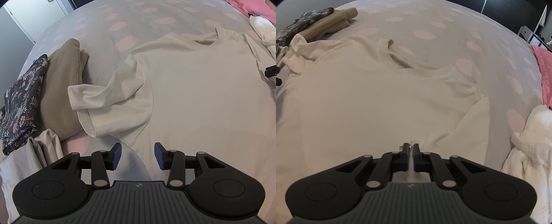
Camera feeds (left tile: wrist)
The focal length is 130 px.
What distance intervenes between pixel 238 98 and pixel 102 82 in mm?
306

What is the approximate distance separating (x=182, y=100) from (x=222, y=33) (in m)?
0.294

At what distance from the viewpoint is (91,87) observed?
0.199 metres

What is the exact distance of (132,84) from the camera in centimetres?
26.4

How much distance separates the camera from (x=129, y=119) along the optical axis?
22.0 centimetres

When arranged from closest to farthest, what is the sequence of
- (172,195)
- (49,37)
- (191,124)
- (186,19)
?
1. (172,195)
2. (191,124)
3. (186,19)
4. (49,37)

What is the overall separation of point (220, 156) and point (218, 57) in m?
0.231

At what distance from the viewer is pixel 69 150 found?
237 mm

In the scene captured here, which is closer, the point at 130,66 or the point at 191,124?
the point at 191,124

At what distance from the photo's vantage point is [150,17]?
387mm

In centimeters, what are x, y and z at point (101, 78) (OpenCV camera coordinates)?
(-9.2, -8.8, 29.6)

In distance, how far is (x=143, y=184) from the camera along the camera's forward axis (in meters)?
0.059

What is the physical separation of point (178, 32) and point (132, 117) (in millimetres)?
301

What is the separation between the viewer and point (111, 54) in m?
0.328

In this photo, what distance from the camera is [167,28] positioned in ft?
1.100

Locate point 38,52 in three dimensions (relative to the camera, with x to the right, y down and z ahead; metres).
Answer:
(-0.675, -0.419, 0.588)

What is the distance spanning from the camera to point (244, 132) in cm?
17.4

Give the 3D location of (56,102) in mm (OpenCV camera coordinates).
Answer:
(-164, -23, 217)

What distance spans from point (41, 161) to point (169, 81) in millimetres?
289

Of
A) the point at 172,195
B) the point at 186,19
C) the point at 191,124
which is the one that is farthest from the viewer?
the point at 186,19

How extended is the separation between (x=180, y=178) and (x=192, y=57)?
0.282 m

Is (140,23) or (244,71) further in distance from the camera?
(140,23)

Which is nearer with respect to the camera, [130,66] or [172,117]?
[172,117]
